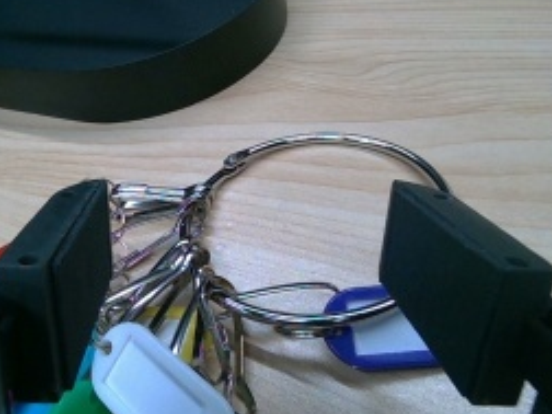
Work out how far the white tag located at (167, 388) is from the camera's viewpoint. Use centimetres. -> 11.2
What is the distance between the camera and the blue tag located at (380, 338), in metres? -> 0.128
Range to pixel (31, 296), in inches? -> 2.5
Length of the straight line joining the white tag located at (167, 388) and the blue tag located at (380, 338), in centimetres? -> 5.6
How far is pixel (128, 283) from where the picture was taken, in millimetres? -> 141
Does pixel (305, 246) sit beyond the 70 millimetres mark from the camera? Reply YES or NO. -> YES
